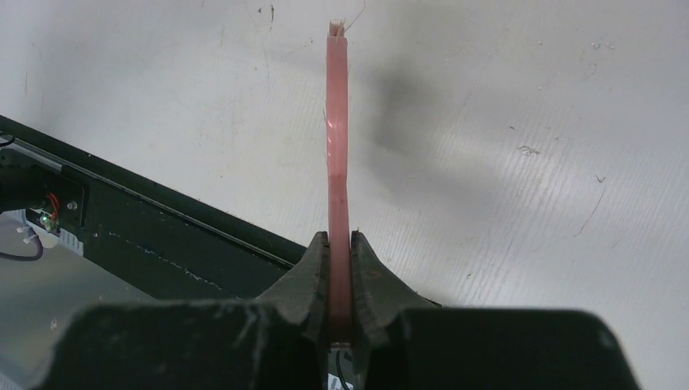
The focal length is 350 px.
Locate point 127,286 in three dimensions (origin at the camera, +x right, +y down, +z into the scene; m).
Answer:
(-0.320, 0.130, 0.512)

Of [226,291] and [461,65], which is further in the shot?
[226,291]

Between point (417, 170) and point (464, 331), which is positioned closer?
point (464, 331)

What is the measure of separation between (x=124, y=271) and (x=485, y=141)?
0.51 meters

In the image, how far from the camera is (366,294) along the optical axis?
0.08 meters

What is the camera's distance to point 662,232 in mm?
280

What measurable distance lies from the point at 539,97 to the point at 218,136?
0.34m

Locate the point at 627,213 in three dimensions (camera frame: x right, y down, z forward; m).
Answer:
(0.233, 0.012, 0.286)

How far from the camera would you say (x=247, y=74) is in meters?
0.39

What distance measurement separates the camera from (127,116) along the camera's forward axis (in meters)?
0.47

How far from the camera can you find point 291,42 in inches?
14.51

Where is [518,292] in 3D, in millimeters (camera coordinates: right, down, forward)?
(161, 88, 324)

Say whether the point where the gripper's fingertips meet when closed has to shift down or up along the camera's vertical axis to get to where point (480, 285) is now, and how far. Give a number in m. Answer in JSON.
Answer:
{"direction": "down", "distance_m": 0.066}

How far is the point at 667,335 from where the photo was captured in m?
0.29

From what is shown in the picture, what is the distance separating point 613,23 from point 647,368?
286 millimetres

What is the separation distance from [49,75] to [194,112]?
27.3 centimetres

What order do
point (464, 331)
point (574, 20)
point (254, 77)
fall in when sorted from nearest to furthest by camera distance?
point (464, 331) → point (574, 20) → point (254, 77)

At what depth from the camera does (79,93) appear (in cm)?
49.1

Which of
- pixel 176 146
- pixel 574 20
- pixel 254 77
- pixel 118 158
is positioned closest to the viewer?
pixel 574 20

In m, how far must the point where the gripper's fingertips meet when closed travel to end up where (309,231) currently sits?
0.25

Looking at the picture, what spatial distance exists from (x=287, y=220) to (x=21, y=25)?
51.1 centimetres

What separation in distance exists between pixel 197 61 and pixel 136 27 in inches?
4.23

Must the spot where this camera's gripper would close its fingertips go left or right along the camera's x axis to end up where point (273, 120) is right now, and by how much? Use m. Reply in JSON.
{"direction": "left", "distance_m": 0.078}

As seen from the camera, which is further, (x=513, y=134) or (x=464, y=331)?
(x=513, y=134)

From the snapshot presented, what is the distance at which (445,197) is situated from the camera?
335 mm

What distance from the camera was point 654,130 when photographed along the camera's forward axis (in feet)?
0.89

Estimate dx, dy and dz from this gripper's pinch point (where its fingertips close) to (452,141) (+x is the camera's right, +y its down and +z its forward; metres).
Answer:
(0.102, -0.070, 0.176)
